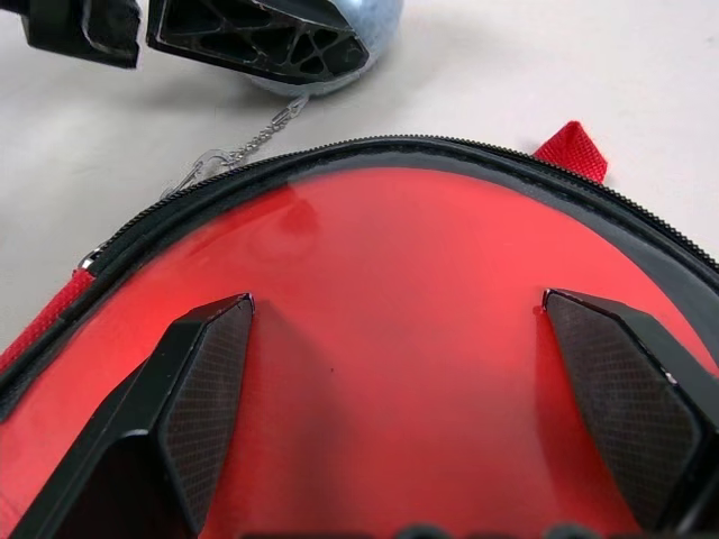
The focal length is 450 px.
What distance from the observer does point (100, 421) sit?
0.194 ft

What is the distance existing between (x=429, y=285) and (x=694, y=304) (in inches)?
2.63

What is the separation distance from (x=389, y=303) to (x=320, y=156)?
0.051 metres

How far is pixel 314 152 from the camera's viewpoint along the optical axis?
12.8 centimetres

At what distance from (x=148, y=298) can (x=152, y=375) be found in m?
0.045

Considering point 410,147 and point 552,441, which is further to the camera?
point 410,147

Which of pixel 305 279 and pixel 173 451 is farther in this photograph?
pixel 305 279

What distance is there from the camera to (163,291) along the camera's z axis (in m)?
0.106

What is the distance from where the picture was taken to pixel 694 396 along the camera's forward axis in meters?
0.060

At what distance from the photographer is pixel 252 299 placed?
10.3cm

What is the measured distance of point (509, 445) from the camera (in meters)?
0.088

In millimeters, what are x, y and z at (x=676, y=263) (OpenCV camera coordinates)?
(87, -2, 118)

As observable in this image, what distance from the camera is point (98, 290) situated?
0.106 metres

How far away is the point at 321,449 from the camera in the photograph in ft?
0.289

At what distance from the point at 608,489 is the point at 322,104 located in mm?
150

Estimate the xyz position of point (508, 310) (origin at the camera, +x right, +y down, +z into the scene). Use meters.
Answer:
(0.036, 0.010, 0.103)

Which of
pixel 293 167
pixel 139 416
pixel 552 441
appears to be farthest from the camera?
pixel 293 167

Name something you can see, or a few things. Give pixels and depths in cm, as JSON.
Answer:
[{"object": "table tennis paddle", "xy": [427, 326], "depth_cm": 10.1}, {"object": "clasp", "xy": [206, 161], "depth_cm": 16.1}]
